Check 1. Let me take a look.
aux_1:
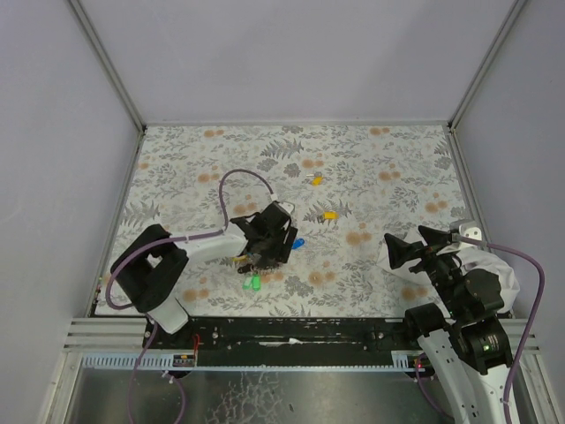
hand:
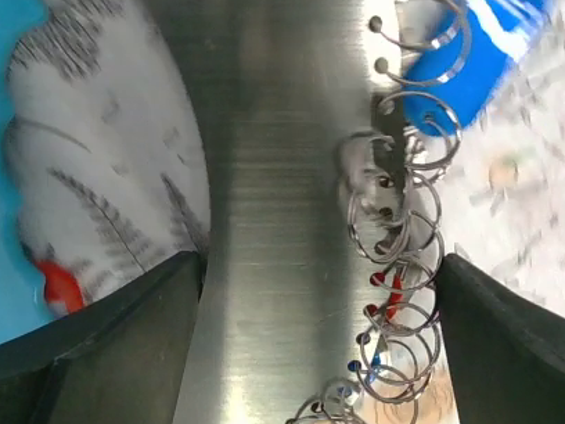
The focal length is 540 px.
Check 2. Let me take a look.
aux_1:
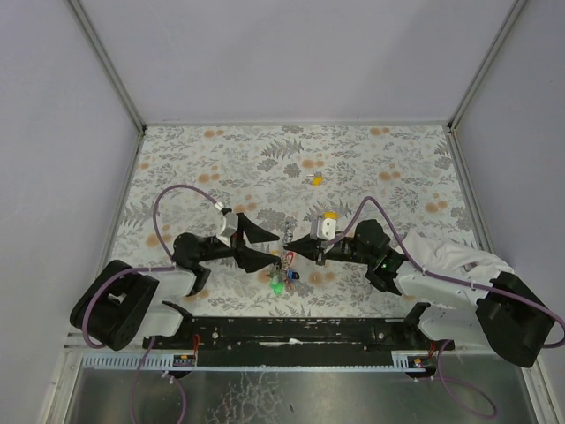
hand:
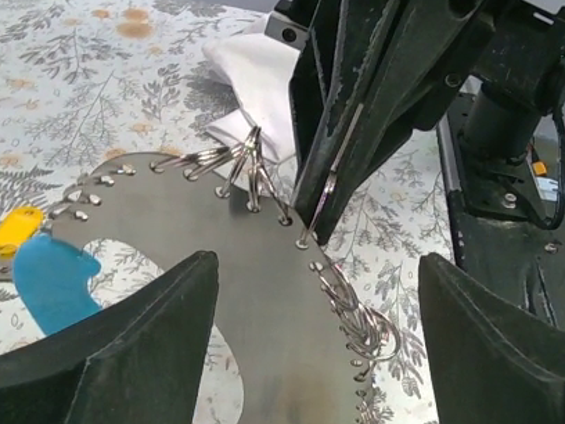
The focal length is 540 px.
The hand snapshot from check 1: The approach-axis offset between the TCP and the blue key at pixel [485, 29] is 3 centimetres.
